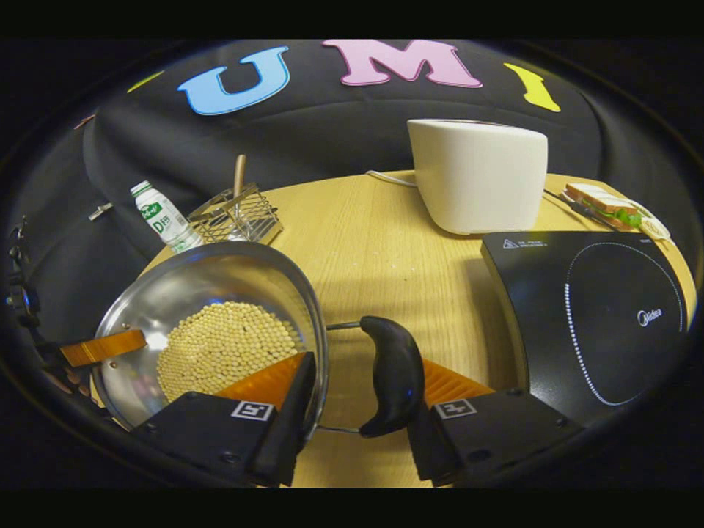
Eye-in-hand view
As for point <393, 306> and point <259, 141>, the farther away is point <259, 141>.
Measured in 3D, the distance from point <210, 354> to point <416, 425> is 205 mm.
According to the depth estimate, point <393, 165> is 561 mm from the camera.
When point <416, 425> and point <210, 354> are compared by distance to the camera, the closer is point <416, 425>.
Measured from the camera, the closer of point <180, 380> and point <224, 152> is point <180, 380>.
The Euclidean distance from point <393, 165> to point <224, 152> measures 507 mm.
